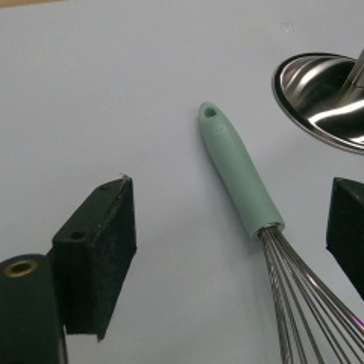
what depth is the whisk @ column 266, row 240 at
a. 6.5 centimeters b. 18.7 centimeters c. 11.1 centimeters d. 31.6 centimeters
b

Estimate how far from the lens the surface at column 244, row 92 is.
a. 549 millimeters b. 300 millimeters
b

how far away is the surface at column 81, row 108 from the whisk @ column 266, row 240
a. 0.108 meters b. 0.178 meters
b

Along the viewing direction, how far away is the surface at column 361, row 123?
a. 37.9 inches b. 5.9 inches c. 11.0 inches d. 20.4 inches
c

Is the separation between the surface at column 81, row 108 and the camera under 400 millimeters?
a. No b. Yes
b

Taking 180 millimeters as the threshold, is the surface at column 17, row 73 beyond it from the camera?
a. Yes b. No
a

